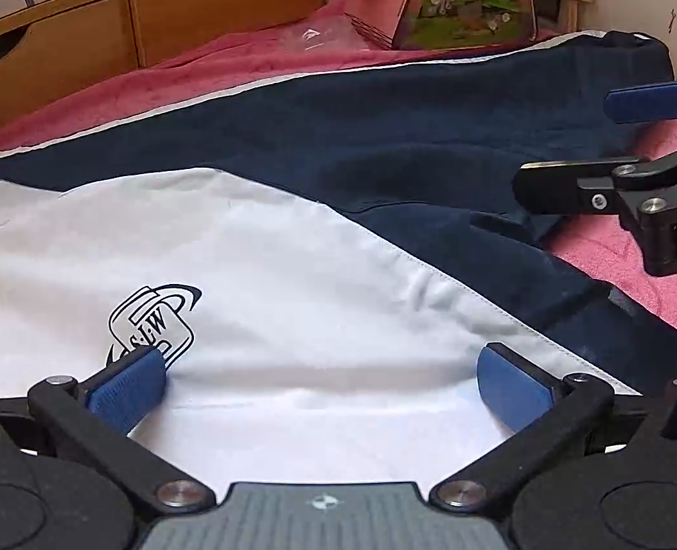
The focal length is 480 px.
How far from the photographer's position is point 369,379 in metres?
0.135

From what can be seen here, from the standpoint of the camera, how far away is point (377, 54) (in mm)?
364

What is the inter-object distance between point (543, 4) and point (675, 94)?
0.380 m

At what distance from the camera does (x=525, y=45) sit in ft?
1.375

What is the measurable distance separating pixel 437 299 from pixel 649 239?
2.87 inches

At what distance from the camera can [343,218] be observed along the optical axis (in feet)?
0.604

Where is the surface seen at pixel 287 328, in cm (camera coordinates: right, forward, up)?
(-1.6, 14.8, -1.7)

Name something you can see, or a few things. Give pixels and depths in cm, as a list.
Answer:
- printed logo (153,317): 14.9 cm

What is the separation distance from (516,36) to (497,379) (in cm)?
41.3

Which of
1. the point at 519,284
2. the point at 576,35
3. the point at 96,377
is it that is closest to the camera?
the point at 96,377

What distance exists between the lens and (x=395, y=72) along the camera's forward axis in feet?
0.972

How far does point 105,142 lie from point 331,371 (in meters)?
0.172

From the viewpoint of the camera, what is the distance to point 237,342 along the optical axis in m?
0.144

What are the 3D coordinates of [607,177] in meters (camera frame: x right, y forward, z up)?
(0.085, 0.132, 0.029)

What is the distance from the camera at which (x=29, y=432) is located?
0.255 feet

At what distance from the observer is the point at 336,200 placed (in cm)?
19.2

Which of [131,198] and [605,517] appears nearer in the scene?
[605,517]

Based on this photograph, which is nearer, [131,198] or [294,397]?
[294,397]
